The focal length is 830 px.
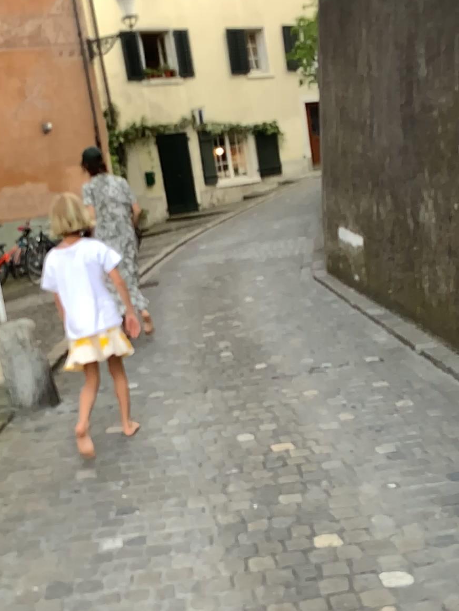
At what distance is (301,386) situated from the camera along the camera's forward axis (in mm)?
4759

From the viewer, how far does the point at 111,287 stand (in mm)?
4186

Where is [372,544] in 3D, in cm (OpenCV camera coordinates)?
(50, 83, 286)

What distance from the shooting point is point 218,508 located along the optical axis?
129 inches

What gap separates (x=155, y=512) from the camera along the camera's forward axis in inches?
130

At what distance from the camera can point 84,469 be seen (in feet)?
12.6

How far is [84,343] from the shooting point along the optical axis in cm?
413

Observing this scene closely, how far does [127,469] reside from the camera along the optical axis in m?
3.80

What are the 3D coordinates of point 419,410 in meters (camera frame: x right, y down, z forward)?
(0.96, 0.53, 4.19)

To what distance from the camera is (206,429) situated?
166 inches

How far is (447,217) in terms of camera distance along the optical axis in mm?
5066

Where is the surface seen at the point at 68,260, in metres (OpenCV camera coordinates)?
(-0.81, -0.22, 4.16)
